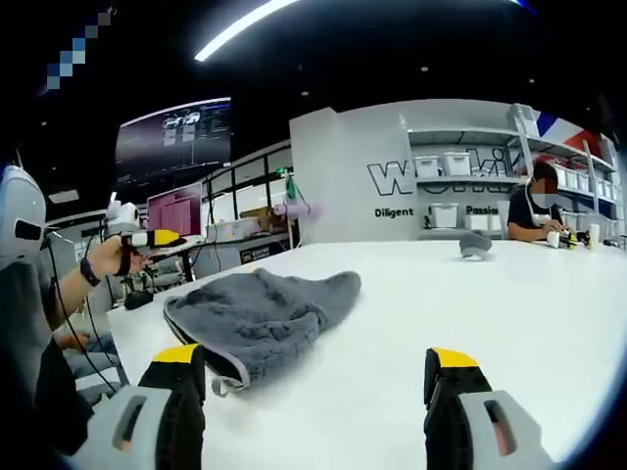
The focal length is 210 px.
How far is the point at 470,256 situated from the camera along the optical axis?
0.56m

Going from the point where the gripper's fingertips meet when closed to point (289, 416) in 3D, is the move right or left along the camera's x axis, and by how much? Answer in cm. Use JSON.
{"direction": "left", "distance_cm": 3.4}

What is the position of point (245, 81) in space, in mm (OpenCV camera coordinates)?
(-876, -2129, 1821)

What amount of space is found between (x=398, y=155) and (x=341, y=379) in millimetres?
2827

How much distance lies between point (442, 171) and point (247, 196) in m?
3.72

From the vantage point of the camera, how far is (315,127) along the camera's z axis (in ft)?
8.66

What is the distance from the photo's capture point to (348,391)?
0.16 m

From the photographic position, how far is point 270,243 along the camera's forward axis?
2.62 metres

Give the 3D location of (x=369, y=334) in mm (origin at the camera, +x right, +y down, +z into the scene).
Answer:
(74, 113, 260)

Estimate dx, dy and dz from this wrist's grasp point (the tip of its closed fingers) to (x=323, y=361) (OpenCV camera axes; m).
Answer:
(-0.002, 0.071, 0.086)

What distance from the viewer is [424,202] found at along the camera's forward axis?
2.33 m

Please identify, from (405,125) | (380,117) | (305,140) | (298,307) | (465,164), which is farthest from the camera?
(305,140)

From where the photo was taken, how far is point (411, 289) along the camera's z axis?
39.3 centimetres

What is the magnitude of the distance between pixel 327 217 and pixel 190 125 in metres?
2.32

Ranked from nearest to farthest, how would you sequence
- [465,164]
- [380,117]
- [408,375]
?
[408,375], [465,164], [380,117]

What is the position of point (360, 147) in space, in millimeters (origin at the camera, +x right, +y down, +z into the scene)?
(620, -1457, 2578)

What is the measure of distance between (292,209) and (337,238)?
30.86 inches

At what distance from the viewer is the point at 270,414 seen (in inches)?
5.40

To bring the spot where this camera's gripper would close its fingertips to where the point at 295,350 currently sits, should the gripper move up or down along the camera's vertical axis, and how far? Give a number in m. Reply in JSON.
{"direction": "down", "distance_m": 0.049}

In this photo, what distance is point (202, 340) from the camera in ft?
0.72

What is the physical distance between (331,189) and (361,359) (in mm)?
2726

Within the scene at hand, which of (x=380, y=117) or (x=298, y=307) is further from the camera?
(x=380, y=117)

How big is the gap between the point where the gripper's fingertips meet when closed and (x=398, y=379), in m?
0.11

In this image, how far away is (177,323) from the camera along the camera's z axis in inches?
10.69

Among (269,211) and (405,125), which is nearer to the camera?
(405,125)

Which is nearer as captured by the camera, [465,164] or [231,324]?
[231,324]

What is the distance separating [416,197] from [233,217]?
392.7 cm
